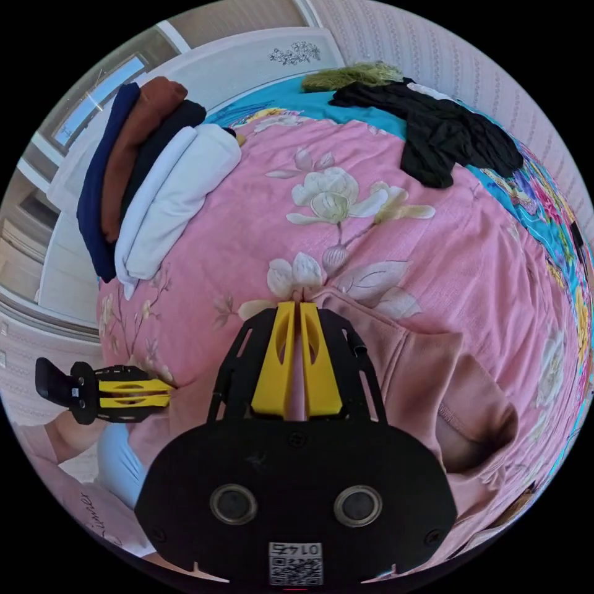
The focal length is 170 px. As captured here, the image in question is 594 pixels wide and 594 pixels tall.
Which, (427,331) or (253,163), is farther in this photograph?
(253,163)

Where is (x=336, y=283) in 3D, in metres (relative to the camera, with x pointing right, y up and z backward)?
(0.036, 0.020, -0.161)

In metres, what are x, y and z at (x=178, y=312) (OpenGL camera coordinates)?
(-0.158, -0.011, -0.197)

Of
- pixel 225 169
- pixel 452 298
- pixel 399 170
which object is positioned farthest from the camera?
pixel 225 169

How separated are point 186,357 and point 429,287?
270 millimetres

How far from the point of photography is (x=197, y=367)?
175 mm

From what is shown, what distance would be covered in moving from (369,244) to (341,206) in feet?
0.186

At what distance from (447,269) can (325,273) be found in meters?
0.119

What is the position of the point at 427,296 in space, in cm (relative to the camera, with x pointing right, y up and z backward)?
(11.4, 0.7, -12.9)

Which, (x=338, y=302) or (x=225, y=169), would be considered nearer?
(x=338, y=302)

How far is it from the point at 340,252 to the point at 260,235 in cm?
9.4

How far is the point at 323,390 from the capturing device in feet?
0.212

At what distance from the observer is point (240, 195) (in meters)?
0.215

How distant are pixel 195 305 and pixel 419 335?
24.1 cm

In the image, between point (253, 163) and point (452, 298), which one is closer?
point (452, 298)

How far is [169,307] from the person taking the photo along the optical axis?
0.667ft

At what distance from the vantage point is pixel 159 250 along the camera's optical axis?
0.222 metres

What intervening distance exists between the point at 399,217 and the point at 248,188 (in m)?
0.204

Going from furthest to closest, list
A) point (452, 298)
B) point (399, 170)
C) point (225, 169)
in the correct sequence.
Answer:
point (225, 169)
point (399, 170)
point (452, 298)

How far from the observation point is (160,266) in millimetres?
234

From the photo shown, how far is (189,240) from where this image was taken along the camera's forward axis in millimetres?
226

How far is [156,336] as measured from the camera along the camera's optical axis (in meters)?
0.197

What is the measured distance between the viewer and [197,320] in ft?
0.617
